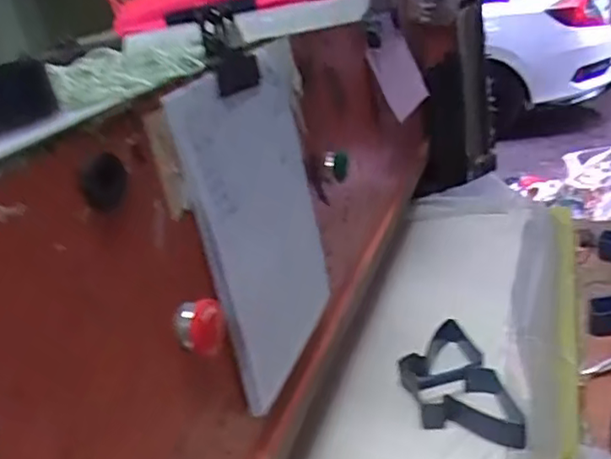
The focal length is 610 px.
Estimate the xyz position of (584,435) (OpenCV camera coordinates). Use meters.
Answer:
(0.297, 0.220, 0.654)

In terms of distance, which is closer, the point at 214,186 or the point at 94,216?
the point at 94,216

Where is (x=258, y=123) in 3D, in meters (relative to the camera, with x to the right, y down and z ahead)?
(-0.040, -0.091, 0.527)

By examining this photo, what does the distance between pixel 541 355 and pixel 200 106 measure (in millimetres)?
539

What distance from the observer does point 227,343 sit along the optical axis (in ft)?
1.54

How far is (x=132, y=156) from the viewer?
14.94 inches

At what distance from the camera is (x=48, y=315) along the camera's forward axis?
316 mm

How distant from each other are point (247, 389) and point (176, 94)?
238 millimetres

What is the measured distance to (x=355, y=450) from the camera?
24.69 inches

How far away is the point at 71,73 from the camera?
1.551 ft

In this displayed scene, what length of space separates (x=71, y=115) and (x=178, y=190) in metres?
0.08

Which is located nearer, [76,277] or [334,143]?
[76,277]

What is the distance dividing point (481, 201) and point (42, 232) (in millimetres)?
907

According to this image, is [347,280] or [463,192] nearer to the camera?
[347,280]

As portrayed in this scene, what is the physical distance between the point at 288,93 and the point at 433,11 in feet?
1.89

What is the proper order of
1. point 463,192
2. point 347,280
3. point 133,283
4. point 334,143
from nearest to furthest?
point 133,283 → point 347,280 → point 334,143 → point 463,192

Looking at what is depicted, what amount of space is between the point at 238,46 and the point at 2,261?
0.890ft

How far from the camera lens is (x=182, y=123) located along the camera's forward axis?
0.42 metres

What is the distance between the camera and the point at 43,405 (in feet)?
1.02

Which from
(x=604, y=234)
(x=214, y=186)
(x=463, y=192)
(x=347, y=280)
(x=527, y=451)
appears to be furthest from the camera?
(x=463, y=192)

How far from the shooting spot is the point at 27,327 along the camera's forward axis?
30.5 cm

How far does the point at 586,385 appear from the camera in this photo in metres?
0.71

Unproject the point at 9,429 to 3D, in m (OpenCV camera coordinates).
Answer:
(-0.141, 0.096, 0.294)
